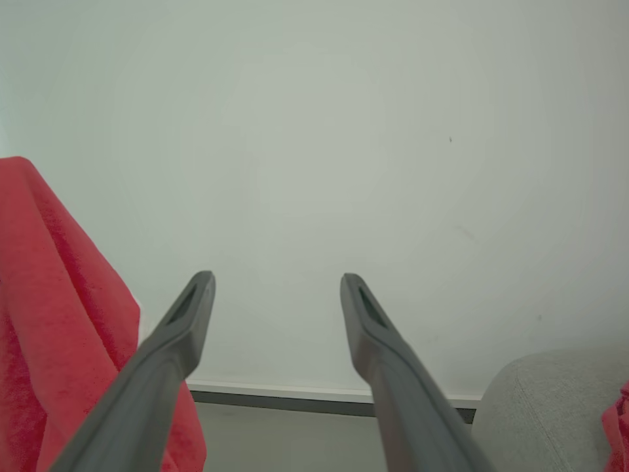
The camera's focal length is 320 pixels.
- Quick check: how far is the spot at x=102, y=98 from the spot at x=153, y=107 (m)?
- The distance is about 0.128 meters.
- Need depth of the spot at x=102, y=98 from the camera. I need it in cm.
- Its depth is about 65.4 centimeters.
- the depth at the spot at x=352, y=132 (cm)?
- Somewhere near 59.1 centimeters.
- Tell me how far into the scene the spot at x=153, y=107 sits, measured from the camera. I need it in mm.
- The spot at x=153, y=107 sits about 641 millimeters away.
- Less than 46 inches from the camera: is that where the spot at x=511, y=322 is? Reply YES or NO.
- YES
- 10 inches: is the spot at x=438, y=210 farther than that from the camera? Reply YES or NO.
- YES
